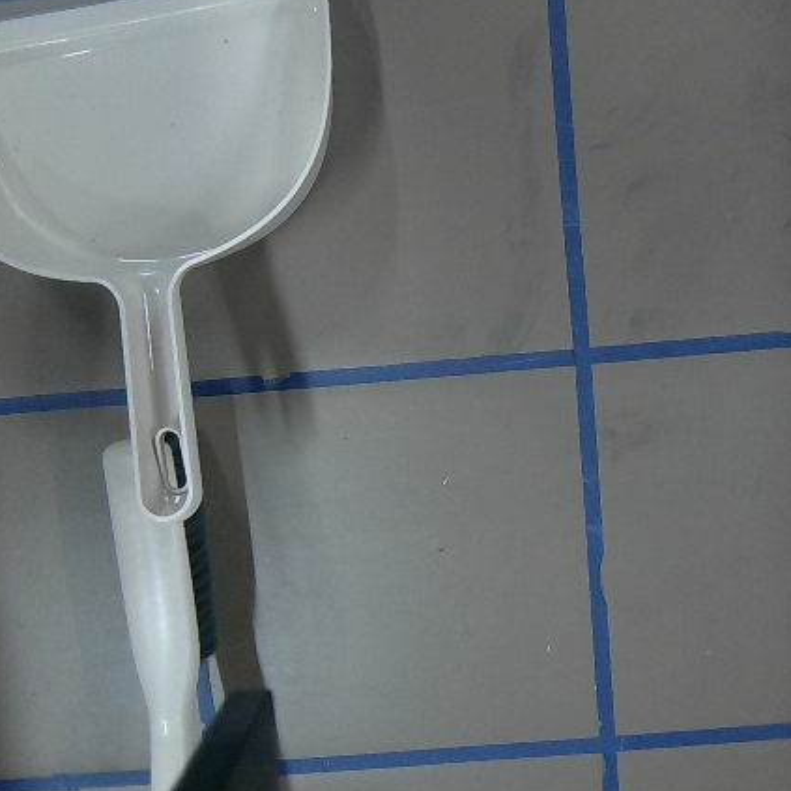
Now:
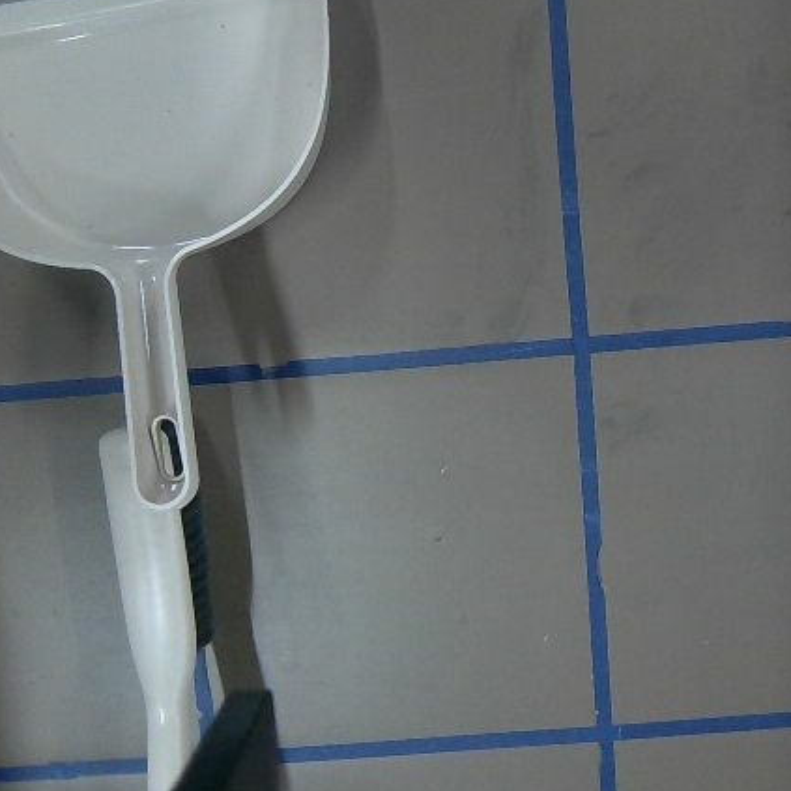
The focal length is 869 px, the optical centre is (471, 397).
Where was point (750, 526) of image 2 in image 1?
[752, 536]
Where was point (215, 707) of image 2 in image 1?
[217, 710]
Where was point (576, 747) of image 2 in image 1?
[579, 758]
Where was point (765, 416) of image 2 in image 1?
[766, 426]
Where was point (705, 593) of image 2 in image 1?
[708, 604]
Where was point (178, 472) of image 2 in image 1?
[182, 484]
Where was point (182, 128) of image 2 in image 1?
[185, 141]
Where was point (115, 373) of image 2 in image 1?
[118, 385]
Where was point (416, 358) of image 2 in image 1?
[418, 369]
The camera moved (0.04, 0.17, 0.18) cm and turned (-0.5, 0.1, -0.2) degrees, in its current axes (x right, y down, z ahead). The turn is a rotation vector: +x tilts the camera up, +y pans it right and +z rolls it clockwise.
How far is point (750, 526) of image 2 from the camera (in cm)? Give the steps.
In image 1: (752, 536)
Lens distortion: small
Corrected for the turn = (752, 536) rotated by (0.5, -0.1, 0.2) degrees = (749, 529)
Shift in y = 529 - 526 = 3 px, too small to triangulate
Depth ≈ 51.5 cm
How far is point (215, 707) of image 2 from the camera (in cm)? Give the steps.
In image 1: (217, 710)
Lens distortion: small
Corrected for the turn = (217, 710) rotated by (0.5, -0.1, 0.2) degrees = (215, 701)
Shift in y = 701 - 707 = -6 px, too small to triangulate
Depth ≈ 53.1 cm
